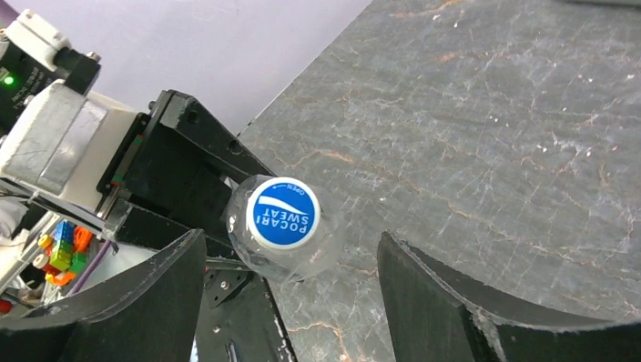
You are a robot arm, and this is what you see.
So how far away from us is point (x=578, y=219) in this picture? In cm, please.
The camera is 29.1 cm from point (x=578, y=219).
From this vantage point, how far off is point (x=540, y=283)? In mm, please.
Looks like 281 mm.
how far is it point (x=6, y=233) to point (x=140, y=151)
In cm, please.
My estimate is 137.1 cm.
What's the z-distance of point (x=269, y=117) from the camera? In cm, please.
Approximately 68.2 cm.
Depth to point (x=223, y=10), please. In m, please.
Roughly 0.682 m.
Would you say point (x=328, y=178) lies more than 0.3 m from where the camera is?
yes
